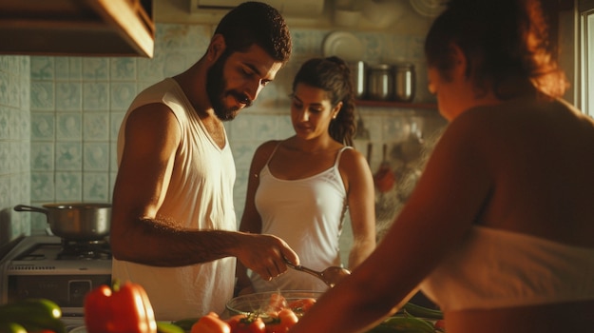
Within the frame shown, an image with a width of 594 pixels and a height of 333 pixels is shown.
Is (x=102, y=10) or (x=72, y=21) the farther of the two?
(x=72, y=21)

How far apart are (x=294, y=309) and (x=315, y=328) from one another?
560 mm

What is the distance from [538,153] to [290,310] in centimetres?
75

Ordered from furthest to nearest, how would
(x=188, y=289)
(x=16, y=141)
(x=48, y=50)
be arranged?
(x=16, y=141), (x=188, y=289), (x=48, y=50)

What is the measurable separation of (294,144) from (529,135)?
177 centimetres

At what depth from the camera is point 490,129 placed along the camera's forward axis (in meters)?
0.83

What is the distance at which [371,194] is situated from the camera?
248cm

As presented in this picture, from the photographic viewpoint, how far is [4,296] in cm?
263

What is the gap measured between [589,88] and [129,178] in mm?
1766

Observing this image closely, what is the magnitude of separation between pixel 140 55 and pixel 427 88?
8.95 ft

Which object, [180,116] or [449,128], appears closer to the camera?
[449,128]

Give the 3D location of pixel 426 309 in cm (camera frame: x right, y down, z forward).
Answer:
(32, 36, 161)

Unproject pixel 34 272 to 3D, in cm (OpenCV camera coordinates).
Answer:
(-108, 43, 263)

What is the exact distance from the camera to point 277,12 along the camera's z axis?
1.77 m

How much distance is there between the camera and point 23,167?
10.7 ft

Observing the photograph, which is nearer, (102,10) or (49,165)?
(102,10)

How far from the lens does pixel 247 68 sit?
1725 millimetres

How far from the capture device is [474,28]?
34.6 inches

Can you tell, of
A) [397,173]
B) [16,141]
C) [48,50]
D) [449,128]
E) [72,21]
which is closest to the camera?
[449,128]

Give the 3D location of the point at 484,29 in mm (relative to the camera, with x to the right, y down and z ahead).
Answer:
(254, -186, 872)

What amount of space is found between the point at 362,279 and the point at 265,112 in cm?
271

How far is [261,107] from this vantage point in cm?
356

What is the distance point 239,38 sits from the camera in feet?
5.67
